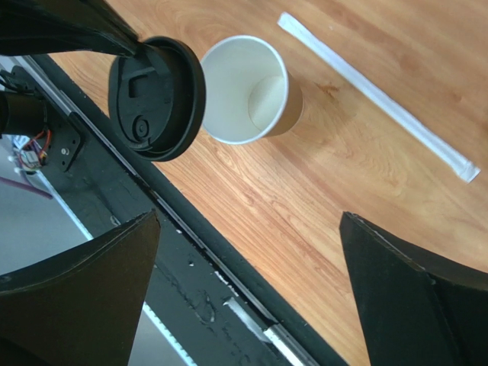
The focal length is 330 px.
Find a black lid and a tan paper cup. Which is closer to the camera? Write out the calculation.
Black lid: pixel (156, 88), depth ≈ 22.0 cm
Tan paper cup: pixel (255, 102), depth ≈ 36.0 cm
Compare the depths: 22.0 < 36.0
Closer: black lid
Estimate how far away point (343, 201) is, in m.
0.33
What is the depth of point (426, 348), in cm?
7.6
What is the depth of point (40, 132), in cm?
49.8
